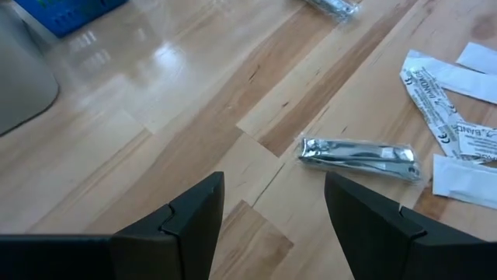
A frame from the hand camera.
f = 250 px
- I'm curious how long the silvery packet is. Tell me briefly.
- About 3.1 inches, I think.
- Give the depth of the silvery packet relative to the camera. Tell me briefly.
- Around 6.8 inches.
